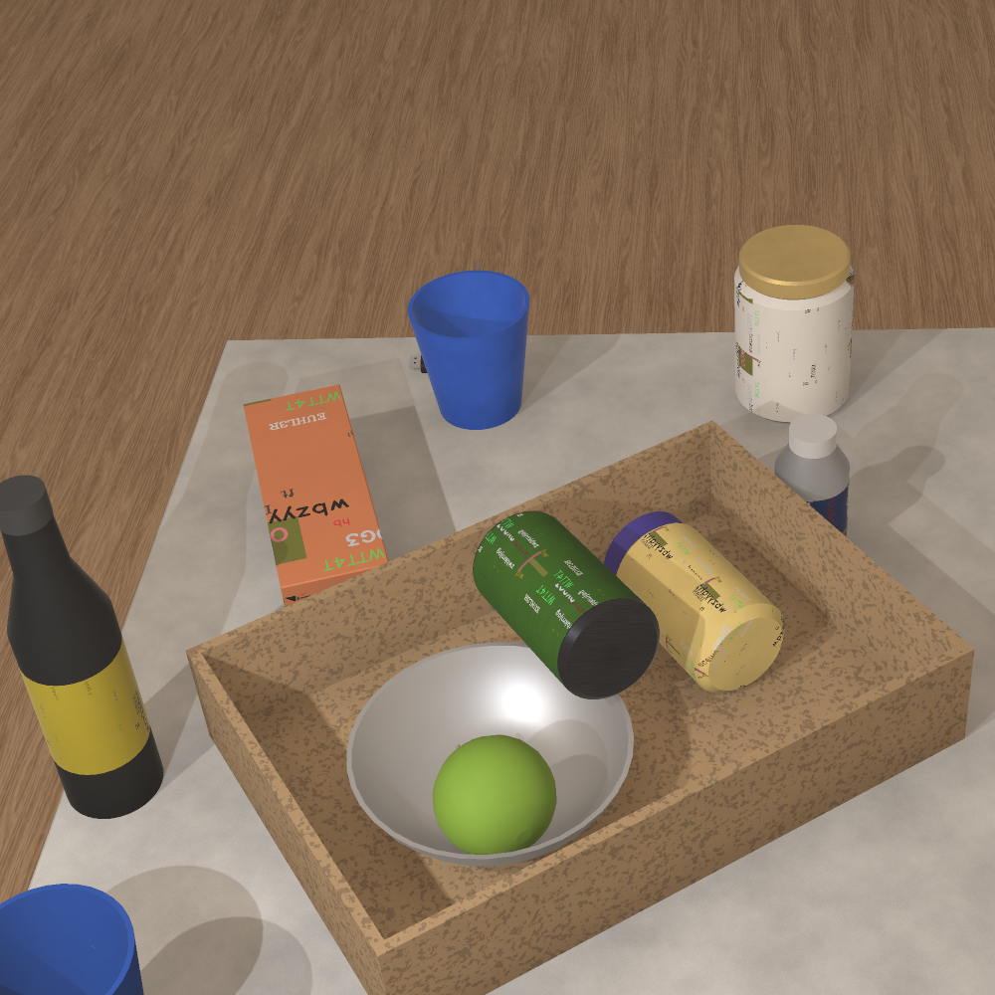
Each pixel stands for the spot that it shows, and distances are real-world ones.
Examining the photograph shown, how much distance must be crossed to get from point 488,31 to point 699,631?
2.379 meters

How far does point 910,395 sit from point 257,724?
54.0 centimetres

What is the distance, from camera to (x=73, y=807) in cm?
109.8

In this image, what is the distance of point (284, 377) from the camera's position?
1420mm

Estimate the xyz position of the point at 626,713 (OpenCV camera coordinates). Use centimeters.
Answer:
(7.4, 12.5, 105.0)

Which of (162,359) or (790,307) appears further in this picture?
(162,359)

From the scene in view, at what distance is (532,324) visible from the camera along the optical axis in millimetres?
2555

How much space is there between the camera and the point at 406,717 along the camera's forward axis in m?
1.091

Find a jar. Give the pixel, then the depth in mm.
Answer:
(793, 322), 1254 mm

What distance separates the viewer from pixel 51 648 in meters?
0.999

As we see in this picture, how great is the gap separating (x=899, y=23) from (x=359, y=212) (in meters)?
1.039

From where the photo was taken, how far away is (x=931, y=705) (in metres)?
1.039

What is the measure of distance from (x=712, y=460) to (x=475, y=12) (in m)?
2.298

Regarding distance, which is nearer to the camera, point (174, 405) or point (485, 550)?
point (485, 550)

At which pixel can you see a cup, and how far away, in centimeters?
(473, 365), 129.7 centimeters

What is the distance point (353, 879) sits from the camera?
103.4cm

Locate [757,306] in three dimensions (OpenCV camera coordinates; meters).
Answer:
(0.180, -0.132, 1.259)

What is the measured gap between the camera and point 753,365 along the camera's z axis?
129.5 cm

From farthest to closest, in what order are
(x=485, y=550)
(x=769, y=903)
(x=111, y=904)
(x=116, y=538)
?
(x=116, y=538)
(x=485, y=550)
(x=769, y=903)
(x=111, y=904)
